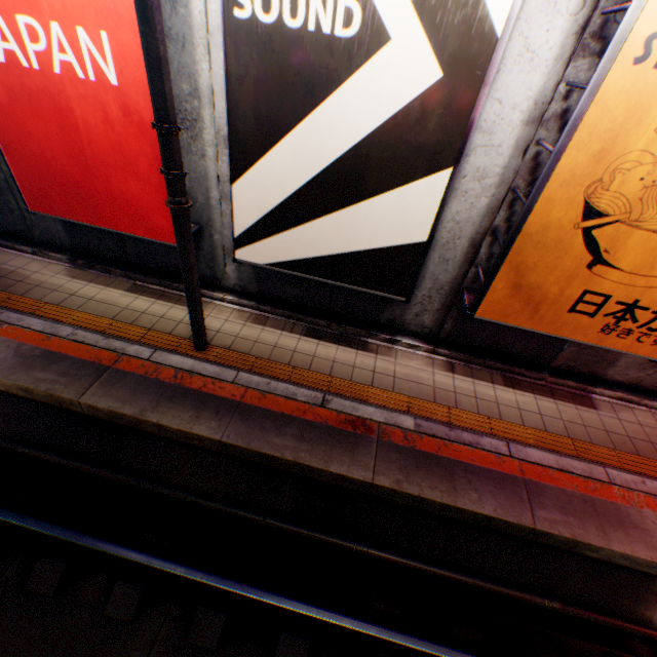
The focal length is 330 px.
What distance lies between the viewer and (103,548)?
3.92 m

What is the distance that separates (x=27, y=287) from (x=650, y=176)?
29.6 feet

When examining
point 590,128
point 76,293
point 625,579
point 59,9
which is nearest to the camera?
point 590,128

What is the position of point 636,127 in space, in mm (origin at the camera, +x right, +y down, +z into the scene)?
(2918, -1898, 3107)

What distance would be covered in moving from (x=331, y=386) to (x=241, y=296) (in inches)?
101

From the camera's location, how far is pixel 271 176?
410 centimetres

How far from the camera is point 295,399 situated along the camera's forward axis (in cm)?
487

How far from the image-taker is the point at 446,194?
12.6 feet

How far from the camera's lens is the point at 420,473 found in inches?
168

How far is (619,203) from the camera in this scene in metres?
3.52

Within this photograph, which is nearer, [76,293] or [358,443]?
[358,443]

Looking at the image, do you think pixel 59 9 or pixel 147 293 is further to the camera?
pixel 147 293

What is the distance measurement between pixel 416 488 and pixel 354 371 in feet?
6.47

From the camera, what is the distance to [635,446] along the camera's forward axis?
200 inches

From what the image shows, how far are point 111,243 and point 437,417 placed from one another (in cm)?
656

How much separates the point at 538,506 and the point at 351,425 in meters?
2.54

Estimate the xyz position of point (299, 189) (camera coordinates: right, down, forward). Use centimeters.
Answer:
(-37, -175, 413)

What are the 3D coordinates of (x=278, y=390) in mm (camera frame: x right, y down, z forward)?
(-748, 933, 4938)

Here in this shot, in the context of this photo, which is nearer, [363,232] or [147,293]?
[363,232]

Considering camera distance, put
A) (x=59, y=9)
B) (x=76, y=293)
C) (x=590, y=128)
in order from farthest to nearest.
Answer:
(x=76, y=293) > (x=59, y=9) > (x=590, y=128)

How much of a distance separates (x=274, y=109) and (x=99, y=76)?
83.7 inches

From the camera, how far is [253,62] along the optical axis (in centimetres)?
341

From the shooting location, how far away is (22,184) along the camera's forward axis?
16.3 ft
